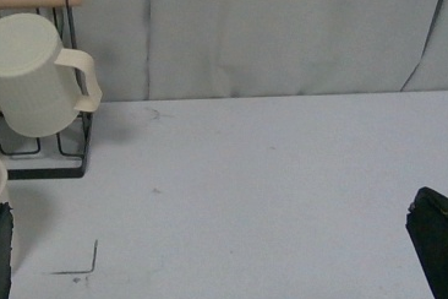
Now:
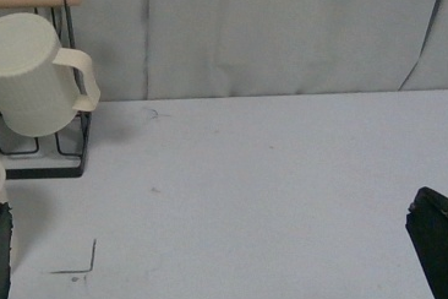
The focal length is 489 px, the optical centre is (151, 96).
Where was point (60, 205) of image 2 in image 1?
[61, 205]
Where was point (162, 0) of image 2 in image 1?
[163, 1]
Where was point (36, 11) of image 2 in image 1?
[37, 12]
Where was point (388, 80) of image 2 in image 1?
[390, 81]
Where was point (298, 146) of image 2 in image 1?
[299, 147]
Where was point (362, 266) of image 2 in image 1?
[364, 267]
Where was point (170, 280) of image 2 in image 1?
[172, 280]
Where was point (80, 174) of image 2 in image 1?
[81, 175]
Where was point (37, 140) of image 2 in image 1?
[38, 140]
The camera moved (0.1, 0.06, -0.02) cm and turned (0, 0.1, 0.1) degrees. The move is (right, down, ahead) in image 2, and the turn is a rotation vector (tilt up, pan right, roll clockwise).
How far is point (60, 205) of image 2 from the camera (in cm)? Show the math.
Same point in image 1: (61, 205)
Lens distortion: small
With the camera's turn undone = (61, 205) rotated by (0, -0.1, -0.1) degrees = (60, 205)
Parallax in x = 60 − 60 = 0 px, too small to triangulate
Estimated depth ≈ 47.7 cm
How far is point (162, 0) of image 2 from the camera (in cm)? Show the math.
Same point in image 1: (163, 1)
Lens distortion: small
With the camera's turn undone = (163, 1) rotated by (0, -0.1, -0.1) degrees = (162, 1)
Parallax in y = 1 − 0 = 1 px, too small to triangulate
Estimated depth ≈ 54.1 cm
